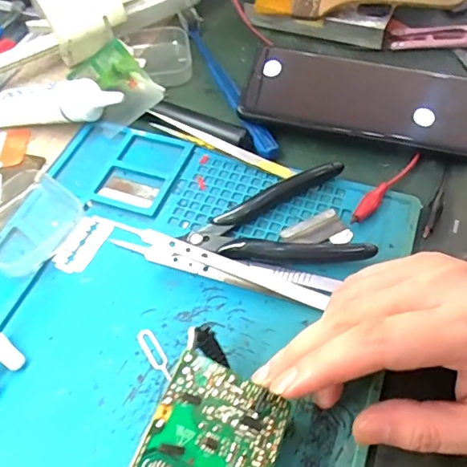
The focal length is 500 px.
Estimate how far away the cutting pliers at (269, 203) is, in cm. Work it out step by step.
Edge pixels: (184, 238), (337, 175)
Real span across the line of sight ≈ 10.4 cm
Span in the image = √((337 - 184)² + (238 - 175)²) = 165 px
Depth = focal length · real span / span in the image = 500 · 10.4 / 165 = 31.5 cm
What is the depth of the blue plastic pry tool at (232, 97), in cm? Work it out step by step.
Edge pixels: (189, 31), (275, 160)
Real span across the line of sight ≈ 12.2 cm
Span in the image = √((275 - 189)² + (160 - 31)²) = 155 px
Depth = focal length · real span / span in the image = 500 · 12.2 / 155 = 39.4 cm
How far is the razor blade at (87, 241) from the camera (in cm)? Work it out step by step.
Edge pixels: (105, 218), (61, 271)
Real span across the line of sight ≈ 4.3 cm
Span in the image = √((105 - 61)² + (271 - 218)²) = 69 px
Depth = focal length · real span / span in the image = 500 · 4.3 / 69 = 31.2 cm
